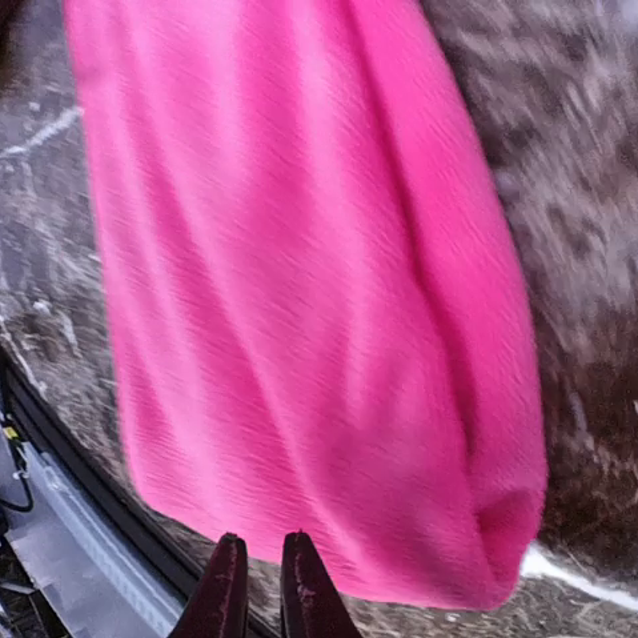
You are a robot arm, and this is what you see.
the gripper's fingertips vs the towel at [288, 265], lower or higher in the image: lower
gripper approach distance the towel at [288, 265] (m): 0.049
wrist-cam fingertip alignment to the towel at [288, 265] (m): 0.006 to the right and 0.050 up
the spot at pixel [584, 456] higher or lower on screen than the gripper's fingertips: higher
